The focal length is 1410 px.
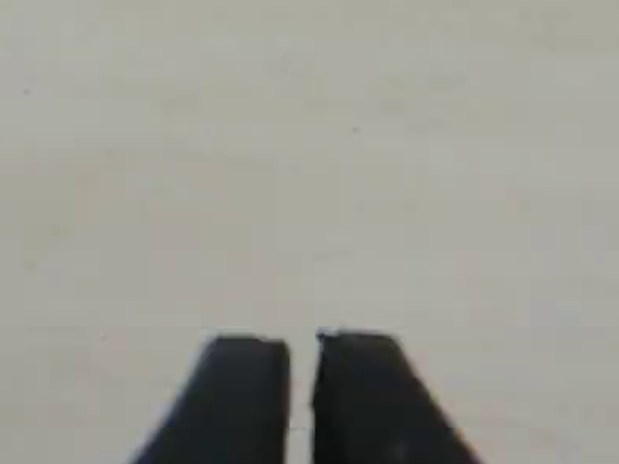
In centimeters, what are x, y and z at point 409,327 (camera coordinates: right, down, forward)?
(2.8, 2.6, 40.1)

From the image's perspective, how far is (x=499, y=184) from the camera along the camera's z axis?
46.5 centimetres

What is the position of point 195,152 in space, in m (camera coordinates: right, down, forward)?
(-0.036, -0.025, 0.451)

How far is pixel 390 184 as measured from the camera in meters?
0.45

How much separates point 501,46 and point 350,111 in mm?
85

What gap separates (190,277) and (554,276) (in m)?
0.11

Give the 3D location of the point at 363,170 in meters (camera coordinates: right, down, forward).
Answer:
(0.017, -0.020, 0.458)

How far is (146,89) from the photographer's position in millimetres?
474

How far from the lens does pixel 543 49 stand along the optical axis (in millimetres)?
541

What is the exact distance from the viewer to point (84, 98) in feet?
1.52

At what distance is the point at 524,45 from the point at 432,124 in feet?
0.25

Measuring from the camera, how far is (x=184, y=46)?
0.50 meters

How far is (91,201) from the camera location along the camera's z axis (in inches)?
16.59

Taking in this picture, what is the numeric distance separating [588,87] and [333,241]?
0.488 ft

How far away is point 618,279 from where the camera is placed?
0.43 m

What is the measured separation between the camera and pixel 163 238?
0.41 meters
